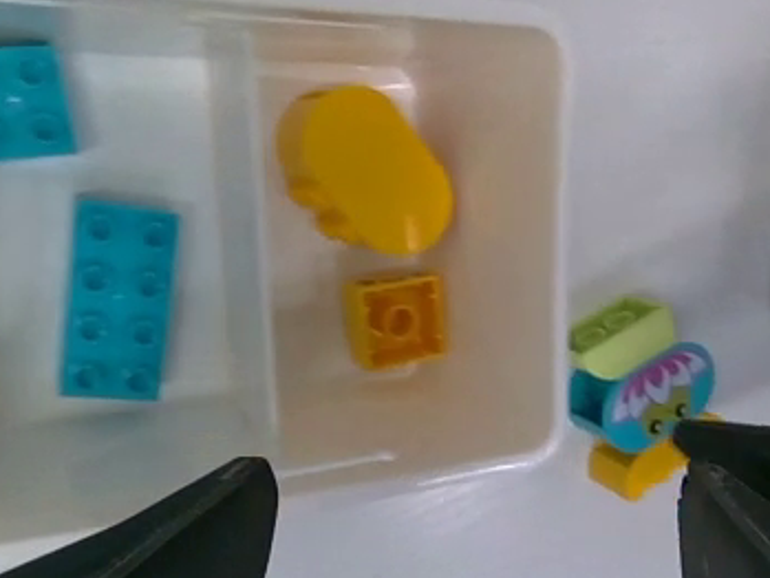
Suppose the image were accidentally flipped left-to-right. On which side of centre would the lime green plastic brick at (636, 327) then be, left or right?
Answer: Left
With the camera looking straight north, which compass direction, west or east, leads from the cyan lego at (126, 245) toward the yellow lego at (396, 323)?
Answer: East
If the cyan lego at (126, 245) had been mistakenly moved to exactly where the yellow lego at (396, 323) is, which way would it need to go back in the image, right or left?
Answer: Left
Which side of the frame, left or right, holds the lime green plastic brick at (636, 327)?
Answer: Right
